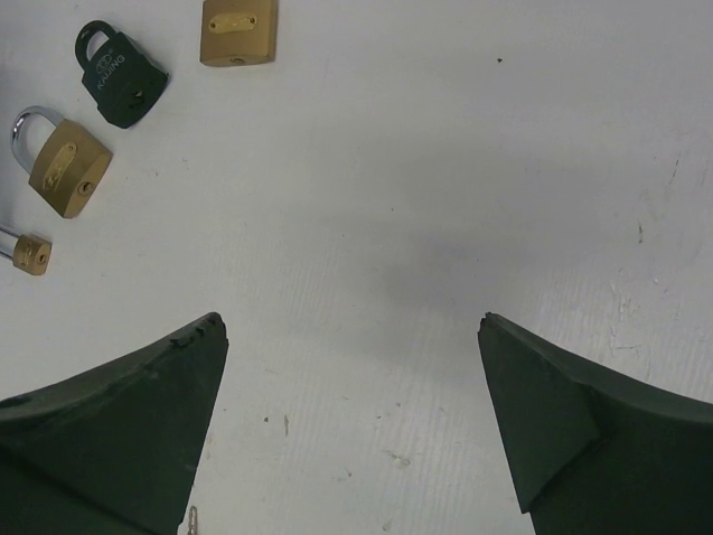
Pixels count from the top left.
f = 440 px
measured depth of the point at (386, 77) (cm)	30
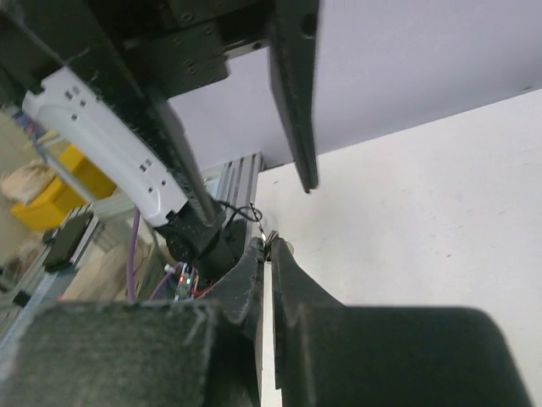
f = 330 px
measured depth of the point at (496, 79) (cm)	62
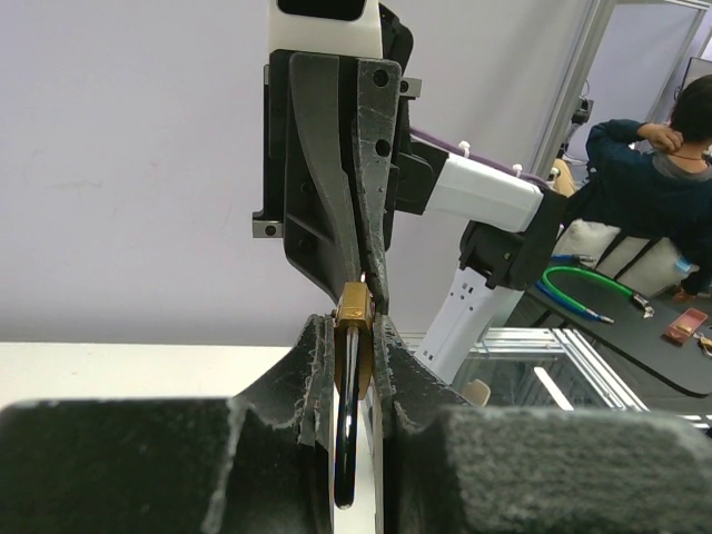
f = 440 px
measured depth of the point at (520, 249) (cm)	49
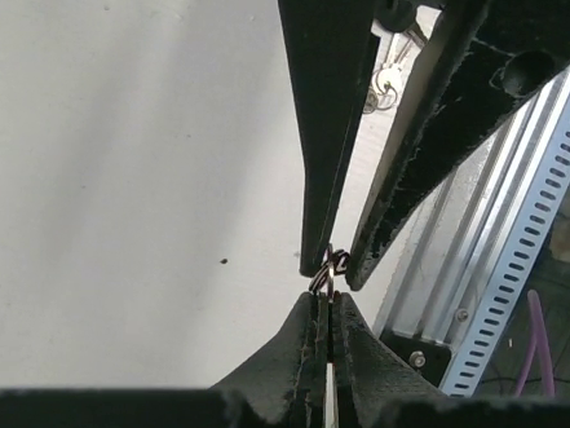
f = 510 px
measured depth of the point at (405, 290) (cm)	41
